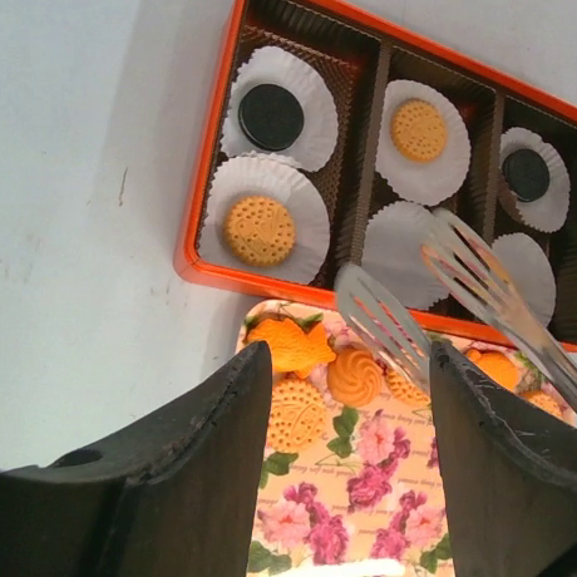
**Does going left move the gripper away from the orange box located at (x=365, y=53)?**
yes

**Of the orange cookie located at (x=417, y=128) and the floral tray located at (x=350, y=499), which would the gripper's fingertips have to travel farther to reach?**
orange cookie

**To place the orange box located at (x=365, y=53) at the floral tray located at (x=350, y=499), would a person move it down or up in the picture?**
down

